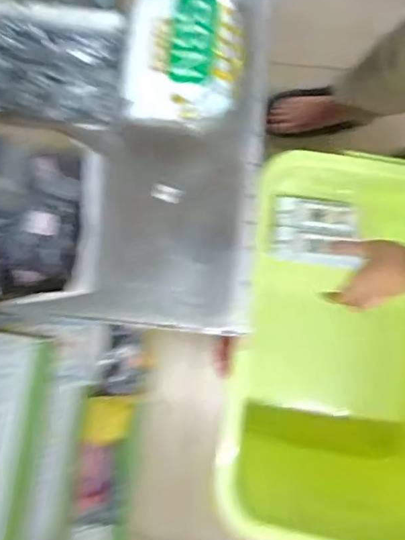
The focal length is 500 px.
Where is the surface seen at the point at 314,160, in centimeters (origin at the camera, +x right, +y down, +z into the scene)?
(16.3, -16.2, 71.2)

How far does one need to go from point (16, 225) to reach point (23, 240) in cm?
1.8

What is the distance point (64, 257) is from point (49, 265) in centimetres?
1.7

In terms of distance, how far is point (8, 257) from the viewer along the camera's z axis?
53.4 centimetres

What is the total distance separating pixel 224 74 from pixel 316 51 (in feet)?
3.169

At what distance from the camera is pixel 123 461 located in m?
1.221

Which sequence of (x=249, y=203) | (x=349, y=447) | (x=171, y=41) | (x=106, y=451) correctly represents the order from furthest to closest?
(x=106, y=451)
(x=349, y=447)
(x=249, y=203)
(x=171, y=41)

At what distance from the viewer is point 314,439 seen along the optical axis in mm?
999

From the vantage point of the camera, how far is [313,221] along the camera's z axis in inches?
36.84

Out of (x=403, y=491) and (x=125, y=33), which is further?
(x=403, y=491)

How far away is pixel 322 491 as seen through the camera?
34.75 inches

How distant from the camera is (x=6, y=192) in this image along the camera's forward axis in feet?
1.769

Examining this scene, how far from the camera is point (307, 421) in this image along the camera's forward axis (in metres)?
1.040

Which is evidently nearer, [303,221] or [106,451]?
[303,221]

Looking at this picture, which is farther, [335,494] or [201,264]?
[335,494]

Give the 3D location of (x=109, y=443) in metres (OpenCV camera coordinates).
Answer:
(-0.199, 0.347, 1.159)

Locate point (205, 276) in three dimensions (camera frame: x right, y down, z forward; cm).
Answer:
(0.3, 0.2, 56.2)

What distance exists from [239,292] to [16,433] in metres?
0.281

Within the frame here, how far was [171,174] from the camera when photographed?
566 mm

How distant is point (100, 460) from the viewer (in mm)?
1160

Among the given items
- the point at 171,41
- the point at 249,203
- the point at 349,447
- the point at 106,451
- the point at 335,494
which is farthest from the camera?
the point at 106,451

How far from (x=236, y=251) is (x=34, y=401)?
27.8cm

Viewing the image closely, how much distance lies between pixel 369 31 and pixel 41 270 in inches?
47.85
